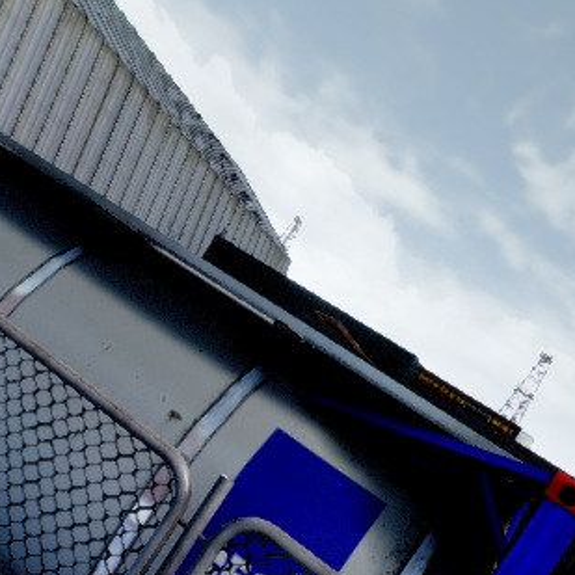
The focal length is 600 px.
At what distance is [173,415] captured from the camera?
344 cm

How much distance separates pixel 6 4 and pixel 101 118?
7.44m

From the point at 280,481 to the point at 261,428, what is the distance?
0.33 meters

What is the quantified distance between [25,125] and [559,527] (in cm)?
3320

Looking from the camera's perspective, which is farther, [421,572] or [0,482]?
[0,482]

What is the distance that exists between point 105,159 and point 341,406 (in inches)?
1415

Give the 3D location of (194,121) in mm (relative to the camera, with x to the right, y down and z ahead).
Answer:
(-7590, -13328, 53599)

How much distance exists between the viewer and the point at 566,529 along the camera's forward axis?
254cm

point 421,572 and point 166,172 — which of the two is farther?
point 166,172

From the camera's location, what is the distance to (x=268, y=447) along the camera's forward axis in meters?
3.27

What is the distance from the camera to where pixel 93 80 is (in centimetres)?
3479

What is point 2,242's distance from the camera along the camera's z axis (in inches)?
170

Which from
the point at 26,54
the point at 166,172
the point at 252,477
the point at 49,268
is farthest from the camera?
the point at 166,172

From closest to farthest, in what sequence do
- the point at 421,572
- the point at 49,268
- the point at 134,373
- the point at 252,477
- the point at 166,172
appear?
the point at 421,572 → the point at 252,477 → the point at 134,373 → the point at 49,268 → the point at 166,172

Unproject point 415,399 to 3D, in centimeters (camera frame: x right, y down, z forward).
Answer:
(70, 62, 314)

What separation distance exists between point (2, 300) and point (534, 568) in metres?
3.56

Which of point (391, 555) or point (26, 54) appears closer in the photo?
point (391, 555)

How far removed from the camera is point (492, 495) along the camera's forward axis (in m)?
2.76

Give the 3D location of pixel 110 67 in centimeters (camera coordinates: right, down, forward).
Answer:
(-951, -1157, 3567)

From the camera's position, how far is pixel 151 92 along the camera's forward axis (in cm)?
4016

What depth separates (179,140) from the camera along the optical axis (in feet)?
139

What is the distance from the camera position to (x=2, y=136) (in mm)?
4548

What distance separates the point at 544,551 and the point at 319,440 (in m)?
1.31
